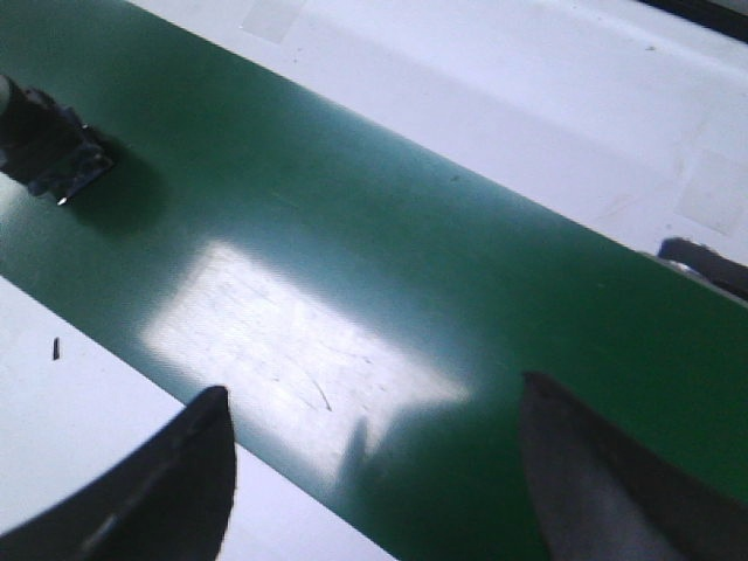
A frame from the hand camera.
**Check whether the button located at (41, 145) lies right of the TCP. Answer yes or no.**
no

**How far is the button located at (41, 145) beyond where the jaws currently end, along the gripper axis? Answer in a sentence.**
It's 151 mm.

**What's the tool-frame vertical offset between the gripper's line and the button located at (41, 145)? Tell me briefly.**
A correction of 33 mm up.

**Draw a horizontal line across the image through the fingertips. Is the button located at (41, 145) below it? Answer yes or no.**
No.

